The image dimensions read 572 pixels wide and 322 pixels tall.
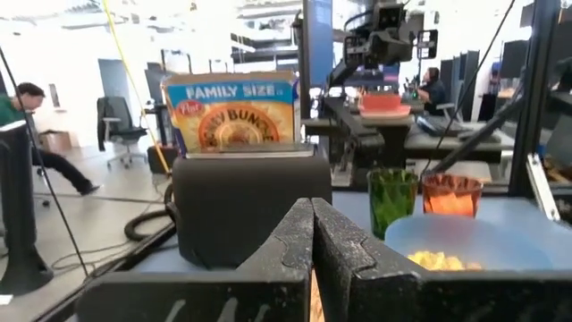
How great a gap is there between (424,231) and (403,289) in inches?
16.75

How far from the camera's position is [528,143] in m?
0.63

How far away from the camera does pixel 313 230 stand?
81 millimetres

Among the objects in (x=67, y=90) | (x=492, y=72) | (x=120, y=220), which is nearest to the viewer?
(x=120, y=220)

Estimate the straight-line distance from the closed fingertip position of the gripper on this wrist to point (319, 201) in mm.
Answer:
8

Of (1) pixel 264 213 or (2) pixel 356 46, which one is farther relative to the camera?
(2) pixel 356 46

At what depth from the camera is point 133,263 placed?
459mm

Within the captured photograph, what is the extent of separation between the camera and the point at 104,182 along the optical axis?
3.63m

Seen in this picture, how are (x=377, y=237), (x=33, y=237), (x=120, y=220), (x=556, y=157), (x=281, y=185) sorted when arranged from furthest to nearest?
(x=120, y=220), (x=33, y=237), (x=556, y=157), (x=377, y=237), (x=281, y=185)

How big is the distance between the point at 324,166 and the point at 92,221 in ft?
9.10

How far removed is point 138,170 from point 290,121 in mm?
4226

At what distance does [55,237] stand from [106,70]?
10.766ft

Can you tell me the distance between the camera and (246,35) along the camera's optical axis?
4.66m

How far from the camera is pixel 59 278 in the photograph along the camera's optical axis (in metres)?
1.73

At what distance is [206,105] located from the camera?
46.7 centimetres

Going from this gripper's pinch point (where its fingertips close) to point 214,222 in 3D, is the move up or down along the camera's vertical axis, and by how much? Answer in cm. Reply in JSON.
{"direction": "down", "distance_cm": 6.6}

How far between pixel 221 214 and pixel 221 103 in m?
0.18

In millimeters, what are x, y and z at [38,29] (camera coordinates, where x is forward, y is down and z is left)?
(4299, -2019, 3747)

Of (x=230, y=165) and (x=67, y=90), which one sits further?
(x=67, y=90)

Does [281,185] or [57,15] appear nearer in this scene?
[281,185]

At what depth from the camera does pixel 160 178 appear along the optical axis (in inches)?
145.77

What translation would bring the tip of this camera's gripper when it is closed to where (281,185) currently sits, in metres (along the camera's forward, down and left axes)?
(0.295, 0.011, 0.020)

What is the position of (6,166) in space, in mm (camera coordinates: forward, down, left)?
(1486, 17, 1462)

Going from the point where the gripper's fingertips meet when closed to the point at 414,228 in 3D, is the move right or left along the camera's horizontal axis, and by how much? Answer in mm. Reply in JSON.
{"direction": "right", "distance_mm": 172}

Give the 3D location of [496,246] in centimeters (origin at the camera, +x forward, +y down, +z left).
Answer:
(37.2, 10.8, -27.0)

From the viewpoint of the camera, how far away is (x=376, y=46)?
541 millimetres

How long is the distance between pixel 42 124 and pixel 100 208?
282.5 cm
